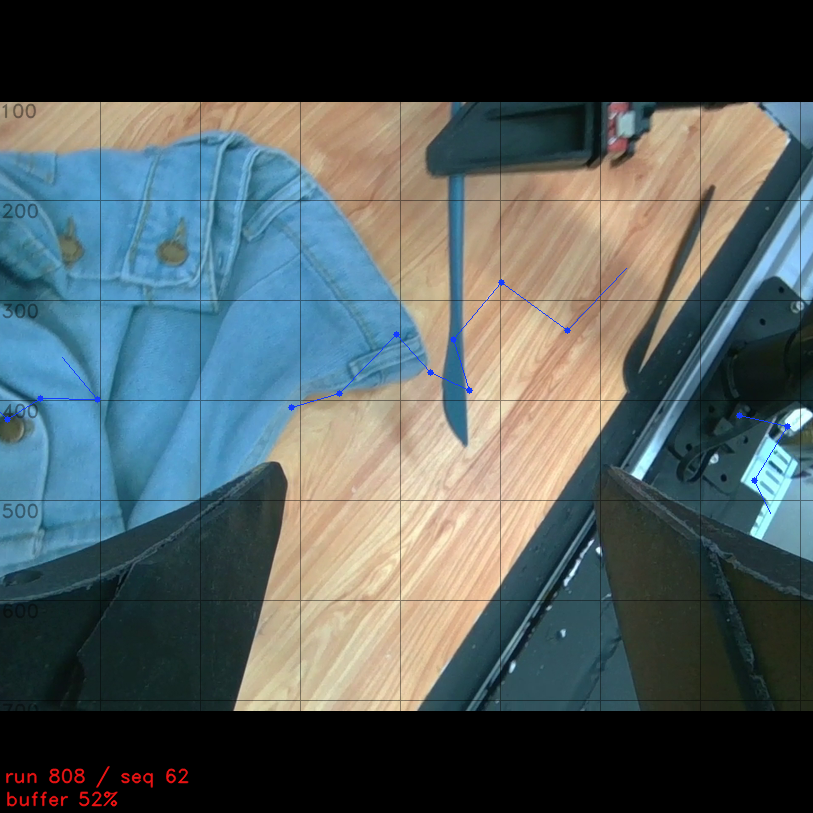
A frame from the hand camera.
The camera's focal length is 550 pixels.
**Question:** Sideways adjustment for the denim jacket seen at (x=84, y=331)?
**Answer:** Left: 212 mm

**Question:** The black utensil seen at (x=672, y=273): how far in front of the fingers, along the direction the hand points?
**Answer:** 311 mm

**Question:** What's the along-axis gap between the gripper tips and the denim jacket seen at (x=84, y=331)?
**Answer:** 160 mm

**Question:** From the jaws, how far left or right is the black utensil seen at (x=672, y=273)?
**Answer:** Right: 194 mm

